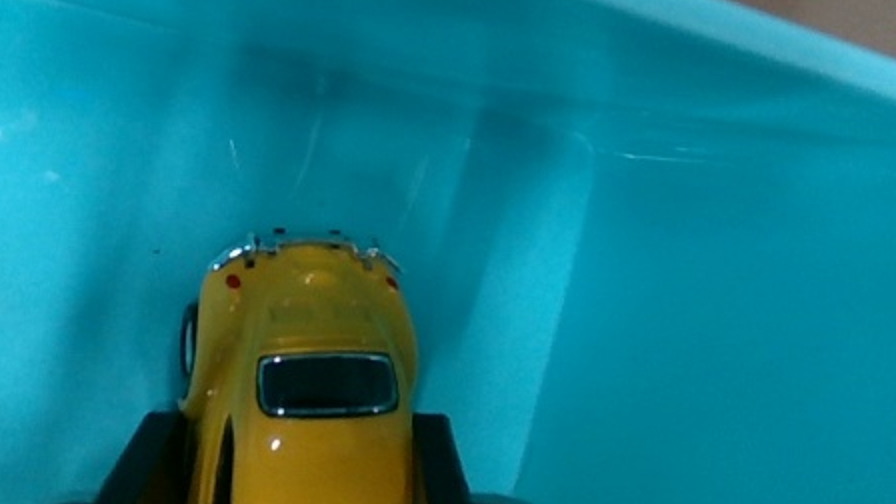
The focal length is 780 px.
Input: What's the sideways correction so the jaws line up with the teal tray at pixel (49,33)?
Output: 47 mm to the left.
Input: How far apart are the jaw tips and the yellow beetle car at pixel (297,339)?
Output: 40 mm.
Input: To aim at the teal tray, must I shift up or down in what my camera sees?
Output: Up.
